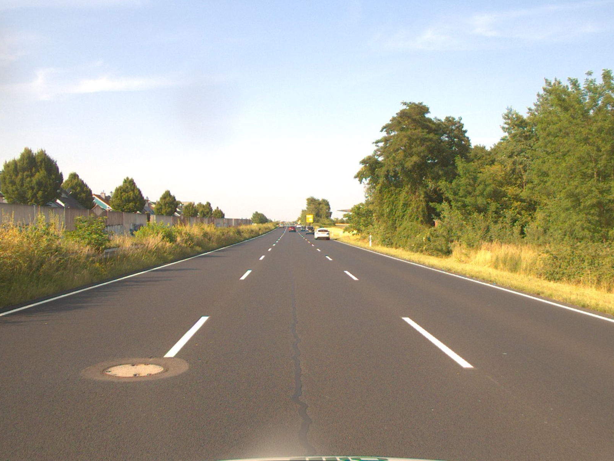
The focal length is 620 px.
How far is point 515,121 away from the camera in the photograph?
163 ft

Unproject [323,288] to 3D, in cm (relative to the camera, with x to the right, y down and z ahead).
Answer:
(43, 142, 1592)

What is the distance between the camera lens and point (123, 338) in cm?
869

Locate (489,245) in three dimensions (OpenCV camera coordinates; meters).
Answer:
(11.43, 0.91, 38.81)

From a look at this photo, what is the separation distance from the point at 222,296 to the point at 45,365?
23.0ft

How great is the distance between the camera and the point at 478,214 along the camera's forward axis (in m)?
45.7

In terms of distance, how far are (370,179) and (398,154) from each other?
3349 mm

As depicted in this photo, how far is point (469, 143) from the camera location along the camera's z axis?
2579 inches

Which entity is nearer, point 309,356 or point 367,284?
point 309,356

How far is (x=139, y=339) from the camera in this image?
854 centimetres

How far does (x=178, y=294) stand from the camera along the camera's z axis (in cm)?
1416

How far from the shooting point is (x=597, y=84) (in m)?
32.6

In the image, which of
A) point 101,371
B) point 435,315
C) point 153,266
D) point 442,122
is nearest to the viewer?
point 101,371

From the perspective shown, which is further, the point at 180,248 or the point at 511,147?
the point at 511,147

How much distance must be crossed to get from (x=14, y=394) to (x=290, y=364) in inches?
112

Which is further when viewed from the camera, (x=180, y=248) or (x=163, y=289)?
(x=180, y=248)

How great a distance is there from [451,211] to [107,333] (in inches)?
1569

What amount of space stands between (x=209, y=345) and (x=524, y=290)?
35.9ft

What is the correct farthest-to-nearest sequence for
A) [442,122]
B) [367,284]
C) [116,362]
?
[442,122] > [367,284] > [116,362]

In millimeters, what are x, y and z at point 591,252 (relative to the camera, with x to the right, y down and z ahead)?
(11110, 807, 24200)

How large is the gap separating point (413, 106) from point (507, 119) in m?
7.58

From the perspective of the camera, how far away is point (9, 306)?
11.9 m

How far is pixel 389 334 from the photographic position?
9217 millimetres
